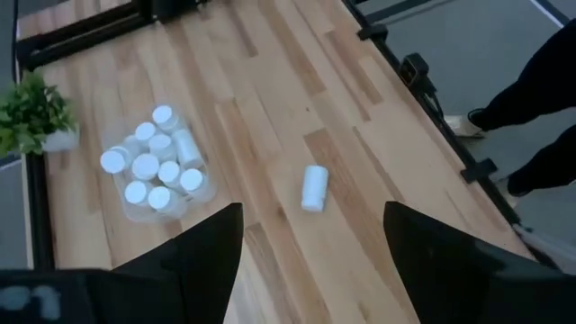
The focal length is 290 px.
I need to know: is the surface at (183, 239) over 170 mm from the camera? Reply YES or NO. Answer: NO
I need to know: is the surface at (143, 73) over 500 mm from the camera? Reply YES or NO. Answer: YES
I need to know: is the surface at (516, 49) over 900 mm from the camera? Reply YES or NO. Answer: YES
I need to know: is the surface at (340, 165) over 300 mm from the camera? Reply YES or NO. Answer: YES
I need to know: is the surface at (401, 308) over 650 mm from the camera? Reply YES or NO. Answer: NO
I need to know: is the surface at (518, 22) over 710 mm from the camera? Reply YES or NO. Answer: YES
